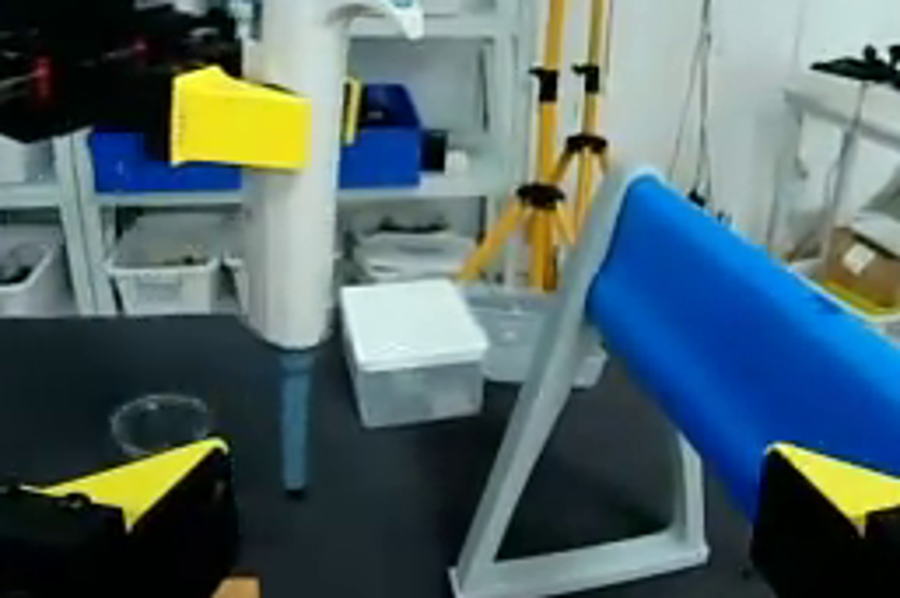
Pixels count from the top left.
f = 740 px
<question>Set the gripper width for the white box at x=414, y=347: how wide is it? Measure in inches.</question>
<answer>4.4 in</answer>
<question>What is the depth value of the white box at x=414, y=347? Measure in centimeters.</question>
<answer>56.2 cm</answer>
